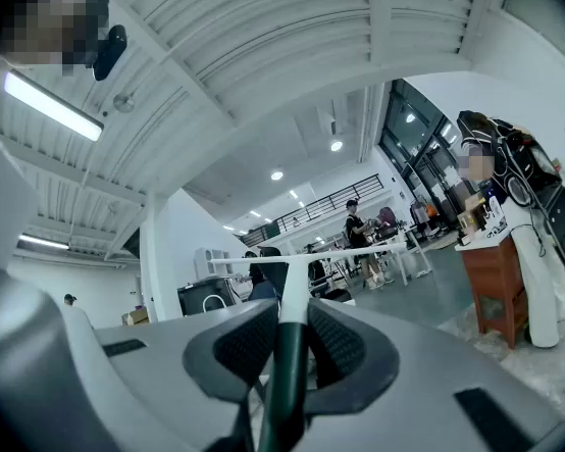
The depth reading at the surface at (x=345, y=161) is 6.7 meters.
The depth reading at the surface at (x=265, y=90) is 1.3 meters.
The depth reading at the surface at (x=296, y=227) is 6.6 meters.
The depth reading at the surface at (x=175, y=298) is 1.6 meters.
